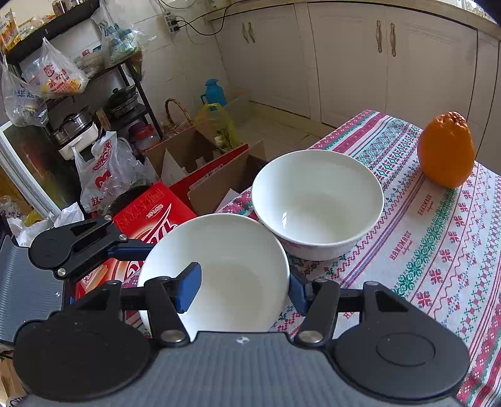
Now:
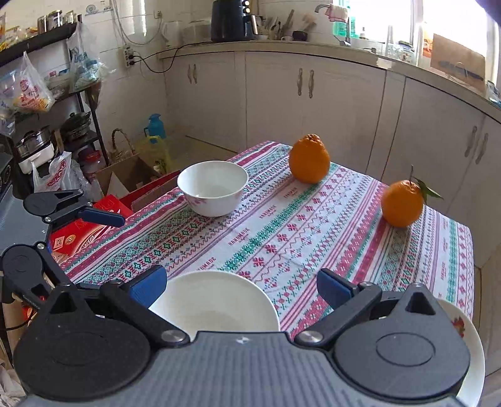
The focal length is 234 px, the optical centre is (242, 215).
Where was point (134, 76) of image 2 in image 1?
[181, 41]
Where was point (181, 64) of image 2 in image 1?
[233, 24]
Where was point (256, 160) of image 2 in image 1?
[364, 141]
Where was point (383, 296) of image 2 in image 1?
on the gripper
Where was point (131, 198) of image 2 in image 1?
[188, 182]
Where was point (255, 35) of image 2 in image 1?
out of view
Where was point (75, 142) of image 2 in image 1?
[123, 118]
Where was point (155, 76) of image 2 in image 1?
[206, 40]
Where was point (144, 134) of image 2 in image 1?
[201, 101]
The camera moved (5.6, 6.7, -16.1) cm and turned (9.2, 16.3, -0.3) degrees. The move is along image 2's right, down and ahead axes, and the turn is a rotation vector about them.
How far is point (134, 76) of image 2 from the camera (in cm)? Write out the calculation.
Same point in image 1: (181, 41)
Lens distortion: too large to triangulate
Depth ≈ 136.8 cm
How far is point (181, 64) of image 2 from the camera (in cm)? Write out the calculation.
Same point in image 1: (233, 24)
Lens distortion: too large to triangulate
Depth ≈ 137.6 cm
